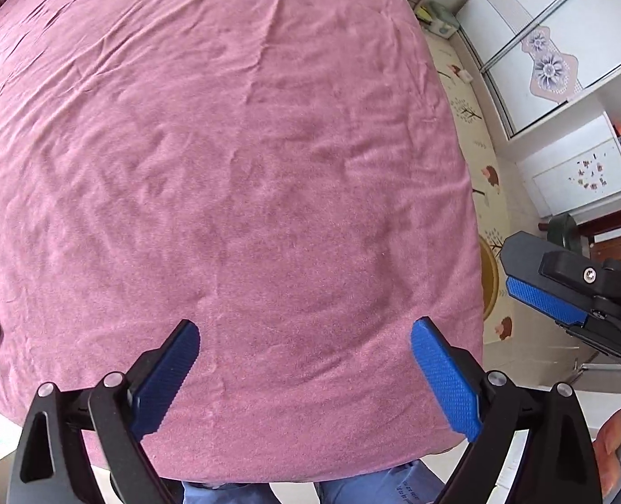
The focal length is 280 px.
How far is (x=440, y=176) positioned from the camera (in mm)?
389

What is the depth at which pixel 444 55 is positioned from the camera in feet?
4.277

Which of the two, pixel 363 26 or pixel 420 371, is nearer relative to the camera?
pixel 420 371

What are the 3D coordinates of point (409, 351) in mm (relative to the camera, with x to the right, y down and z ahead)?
(120, 121, 307)

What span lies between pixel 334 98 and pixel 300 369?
0.365 m

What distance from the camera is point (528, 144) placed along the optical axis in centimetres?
107.7

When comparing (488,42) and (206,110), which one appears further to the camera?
(488,42)

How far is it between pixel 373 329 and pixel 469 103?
5.184ft

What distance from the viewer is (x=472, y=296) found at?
357mm

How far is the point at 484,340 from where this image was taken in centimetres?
98.5

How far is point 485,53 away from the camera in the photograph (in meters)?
1.133

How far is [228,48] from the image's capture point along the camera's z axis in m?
0.337

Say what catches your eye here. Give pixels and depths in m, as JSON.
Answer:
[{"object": "pink bed sheet", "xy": [223, 162], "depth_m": 0.303}]

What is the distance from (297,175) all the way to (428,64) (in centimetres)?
43.5

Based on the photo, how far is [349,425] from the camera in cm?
26.5

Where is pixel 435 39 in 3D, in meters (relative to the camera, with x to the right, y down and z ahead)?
(0.863, -1.440, 1.332)

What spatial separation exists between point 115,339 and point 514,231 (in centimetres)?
159.3

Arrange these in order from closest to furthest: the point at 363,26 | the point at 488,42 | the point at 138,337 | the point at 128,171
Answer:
1. the point at 138,337
2. the point at 128,171
3. the point at 363,26
4. the point at 488,42
